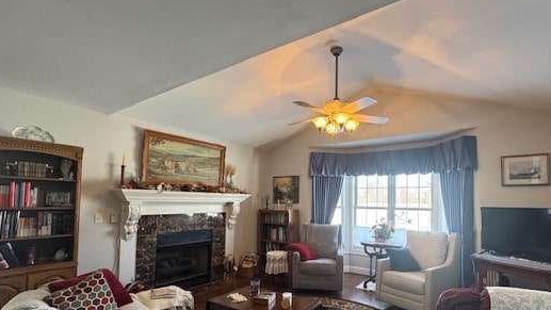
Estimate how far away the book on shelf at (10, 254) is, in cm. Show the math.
Opposite edges: (3, 242), (16, 267)
Actual size ≈ 25.5 cm
Apparent size = sqrt((16 - 3)^2 + (267 - 242)^2) = 28 px
Focal length ≈ 280 px
Distance from the camera = focal length * actual size / apparent size = 280 * 25.5 / 28 = 255.0 cm
